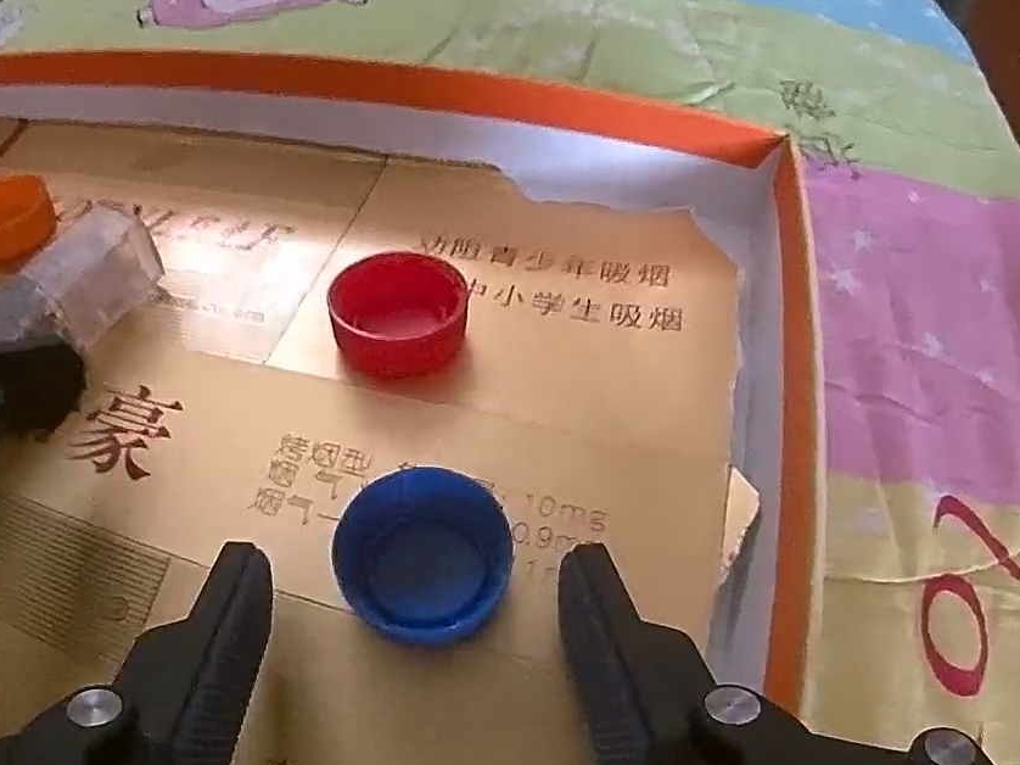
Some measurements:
Q: Give me the depth of the red cap @ 399,313.
A: ~6.7 inches
Q: Would you say the blue cap @ 424,553 is wider than 2 inches? Reply YES or NO.
A: NO
Q: What's the straight distance from the orange cap @ 10,218 over to the red cap @ 399,313?
A: ~5.2 inches
